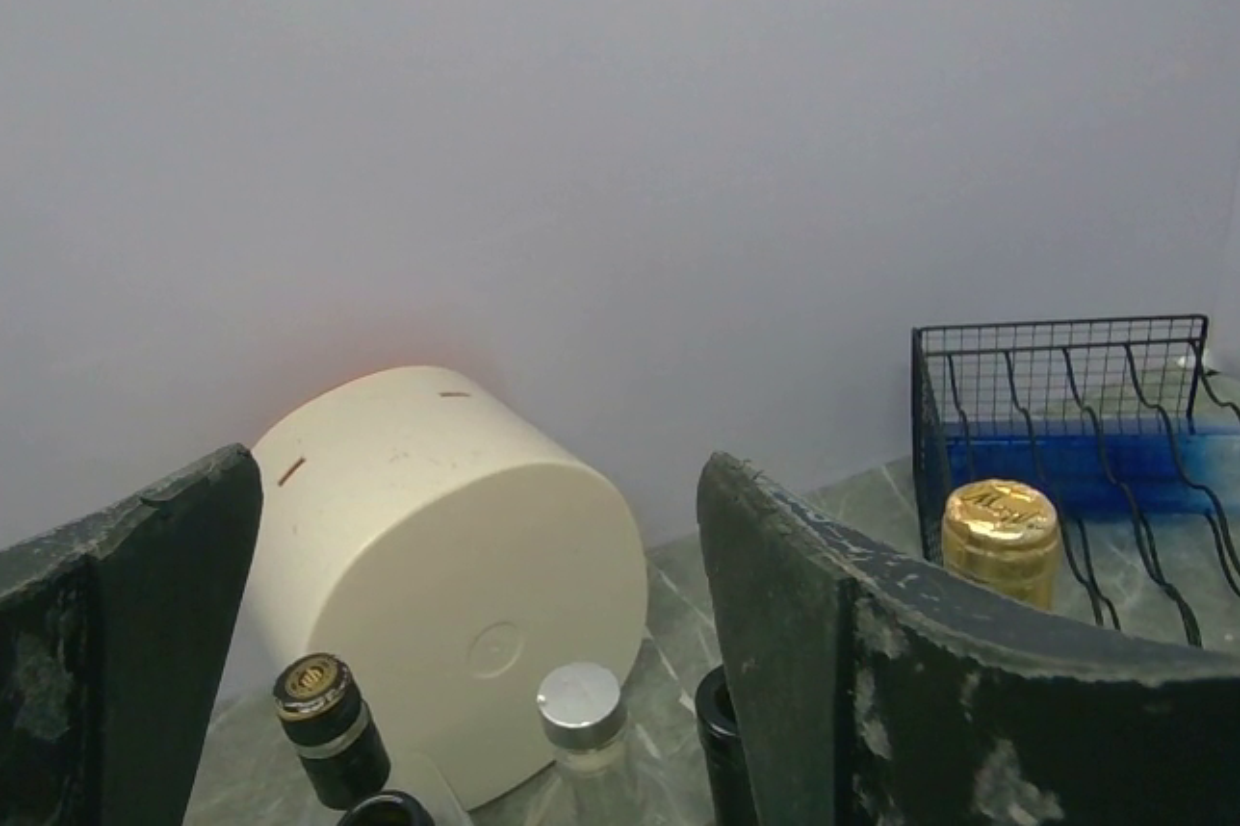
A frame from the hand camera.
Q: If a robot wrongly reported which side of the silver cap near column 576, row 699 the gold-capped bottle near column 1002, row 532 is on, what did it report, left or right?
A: left
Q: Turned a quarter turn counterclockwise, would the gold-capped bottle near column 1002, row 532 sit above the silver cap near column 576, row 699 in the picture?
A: yes
